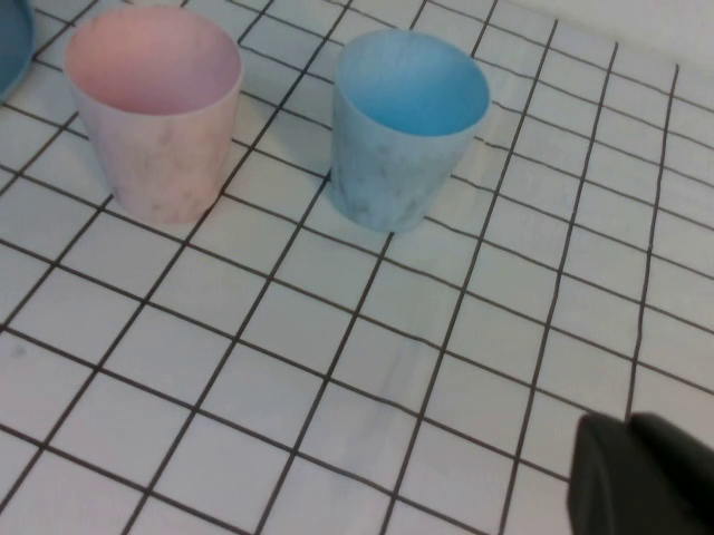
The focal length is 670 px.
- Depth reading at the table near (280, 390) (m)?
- 0.323 metres
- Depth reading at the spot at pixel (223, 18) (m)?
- 0.468 metres
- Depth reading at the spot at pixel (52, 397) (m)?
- 0.302 metres
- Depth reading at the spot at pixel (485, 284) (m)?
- 0.380 metres
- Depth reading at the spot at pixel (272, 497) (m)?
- 0.294 metres
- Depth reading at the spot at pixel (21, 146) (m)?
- 0.377 metres
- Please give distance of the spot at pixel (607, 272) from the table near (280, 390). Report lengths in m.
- 0.209 metres
